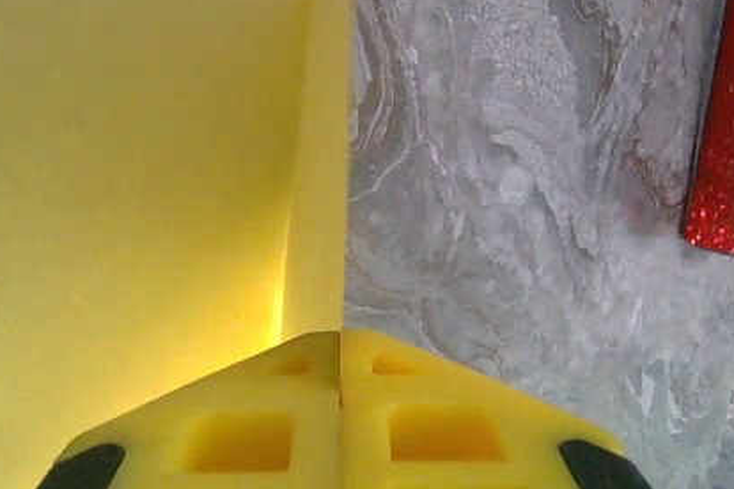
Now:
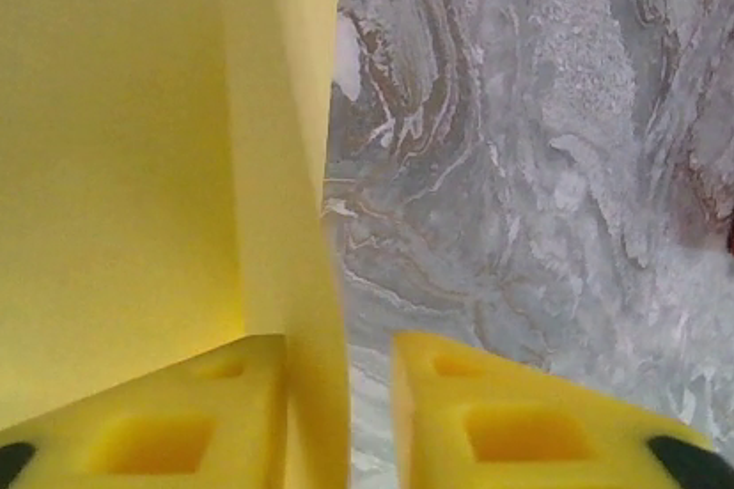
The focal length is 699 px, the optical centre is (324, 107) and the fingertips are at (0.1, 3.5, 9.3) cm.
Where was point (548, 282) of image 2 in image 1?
[497, 276]
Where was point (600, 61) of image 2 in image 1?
[539, 56]
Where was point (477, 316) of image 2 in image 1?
[425, 313]
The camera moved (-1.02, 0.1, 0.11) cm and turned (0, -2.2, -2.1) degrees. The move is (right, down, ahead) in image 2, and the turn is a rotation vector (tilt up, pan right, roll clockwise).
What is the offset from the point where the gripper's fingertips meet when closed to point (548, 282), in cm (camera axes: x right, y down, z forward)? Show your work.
Match in image 1: (497, 276)
Lens distortion: small
Without the rotation = (497, 276) rotated by (0, 2.2, 2.1) degrees = (519, 285)
Parallax in x = 519 - 548 = -29 px
Pixels from centre = 519 - 324 = 195 px
Depth = (focal length × move right - pixels from centre × move ahead) / parallax = (699 × (-1.02) - 195 × 0.11) / (-29) = (-712.98 - 21.45) / (-29) = -734.43 / (-29) = 25.3 cm
Right of the camera = (x - centre x) × depth / focal length = (548 - 324) × 25.3 / 699 = 8.1 cm
Down from the camera = (y - centre y) × depth / focal length = (282 - 107) × 25.3 / 699 = 6.3 cm
From the fingertips = (right, down, depth) - fingertips = (8.1, 6.3, 25.3) - (0.1, 3.5, 9.3) = (8.0, 2.8, 16.0) cm
Between the fingers? no
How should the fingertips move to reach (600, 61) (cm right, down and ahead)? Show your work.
Match in image 1: (539, 56)
Lens distortion: small
Without the rotation = (539, 56) rotated by (0, 2.2, 2.1) degrees = (570, 64)
Parallax in x = 570 - 600 = -30 px
Pixels from centre = 570 - 324 = 246 px
Depth = (focal length × move right - pixels from centre × move ahead) / parallax = (699 × (-1.02) - 246 × 0.11) / (-30) = (-712.98 - 27.06) / (-30) = -740.04 / (-30) = 24.7 cm
Right of the camera = (x - centre x) × depth / focal length = (600 - 324) × 24.7 / 699 = 9.8 cm
Down from the camera = (y - centre y) × depth / focal length = (61 - 107) × 24.7 / 699 = -1.6 cm
From the fingertips = (right, down, depth) - fingertips = (9.8, -1.6, 24.7) - (0.1, 3.5, 9.3) = (9.7, -5.1, 15.4) cm
Between the fingers? no
